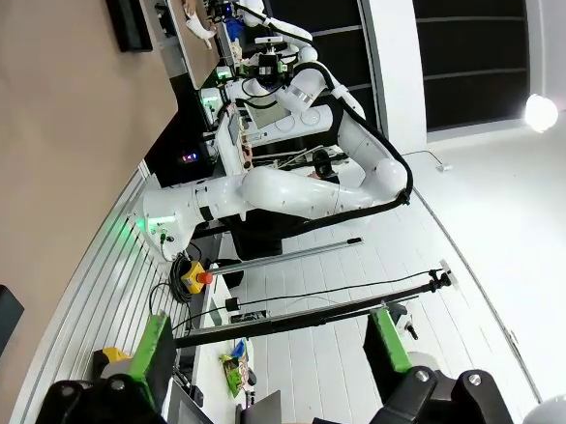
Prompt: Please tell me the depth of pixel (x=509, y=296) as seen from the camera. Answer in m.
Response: 2.428

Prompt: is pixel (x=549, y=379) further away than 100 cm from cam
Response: Yes.

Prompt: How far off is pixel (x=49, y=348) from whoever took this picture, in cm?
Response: 44.3

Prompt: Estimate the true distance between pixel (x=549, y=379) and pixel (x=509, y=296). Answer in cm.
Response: 83.7

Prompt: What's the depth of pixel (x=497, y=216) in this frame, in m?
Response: 3.240

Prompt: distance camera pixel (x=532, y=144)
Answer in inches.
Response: 168.0

